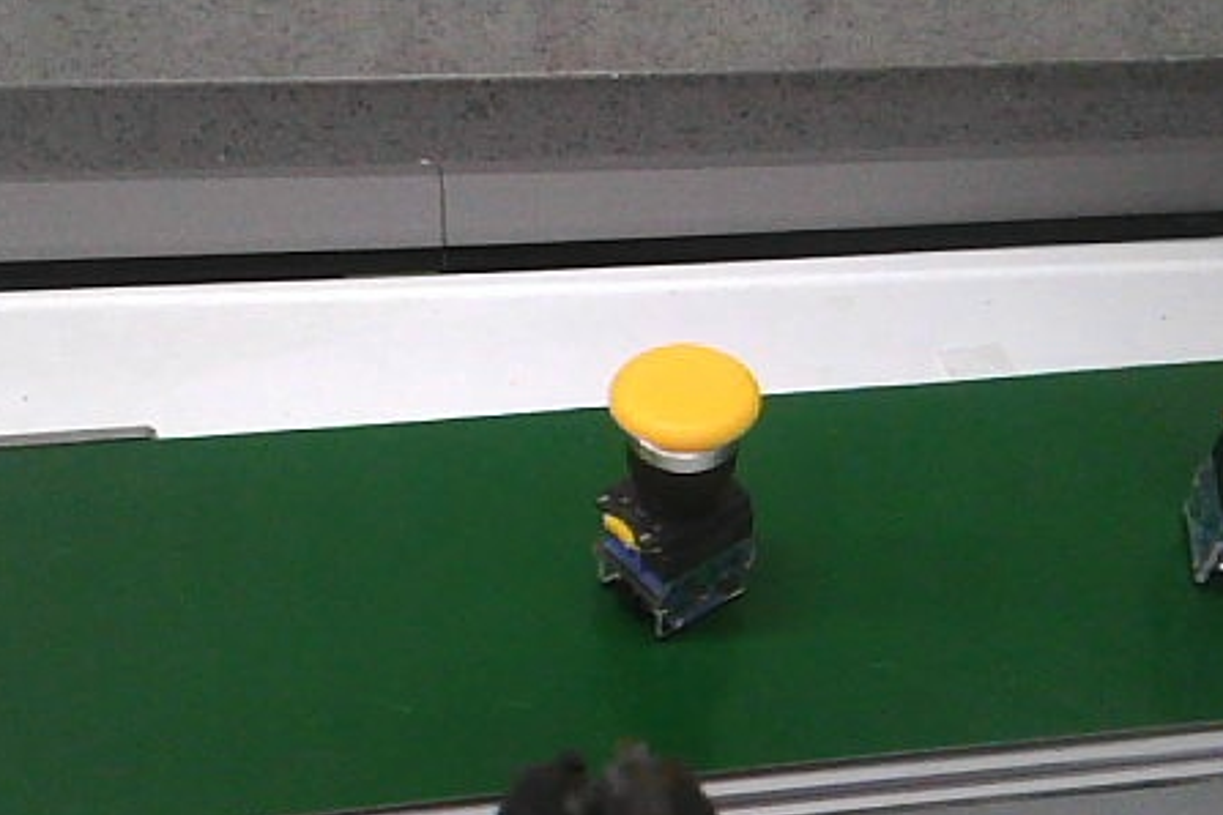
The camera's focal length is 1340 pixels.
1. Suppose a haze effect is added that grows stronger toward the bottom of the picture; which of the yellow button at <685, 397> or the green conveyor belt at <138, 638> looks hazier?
the green conveyor belt
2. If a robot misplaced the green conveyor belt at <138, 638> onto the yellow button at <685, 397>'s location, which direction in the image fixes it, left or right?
left
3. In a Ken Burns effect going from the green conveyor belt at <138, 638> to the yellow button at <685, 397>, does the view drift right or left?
right
